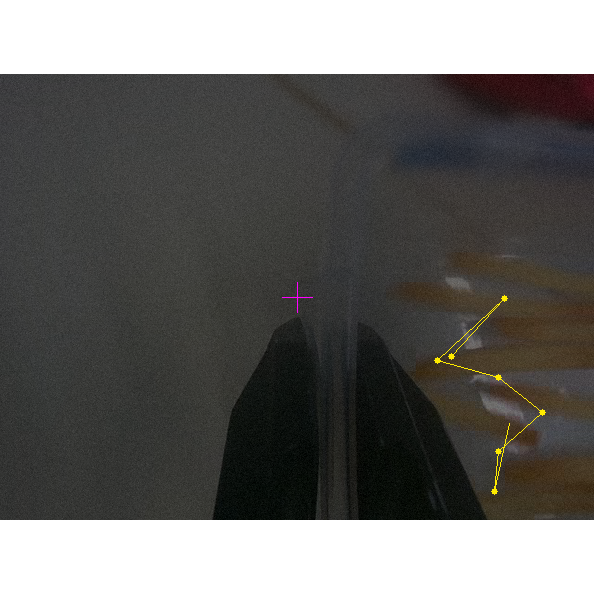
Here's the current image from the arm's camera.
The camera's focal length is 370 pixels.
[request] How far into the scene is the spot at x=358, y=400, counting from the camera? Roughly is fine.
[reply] 0.07 meters, roughly.
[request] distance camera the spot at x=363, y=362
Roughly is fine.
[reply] The camera is 0.07 meters from the spot at x=363, y=362.
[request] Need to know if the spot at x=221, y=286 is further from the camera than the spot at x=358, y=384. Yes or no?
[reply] yes
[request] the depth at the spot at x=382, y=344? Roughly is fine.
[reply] 0.08 meters from the camera.
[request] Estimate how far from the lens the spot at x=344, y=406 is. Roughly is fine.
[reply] I'd say 0.07 meters.
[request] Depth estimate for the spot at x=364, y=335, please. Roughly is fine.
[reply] Depth: 0.08 meters.
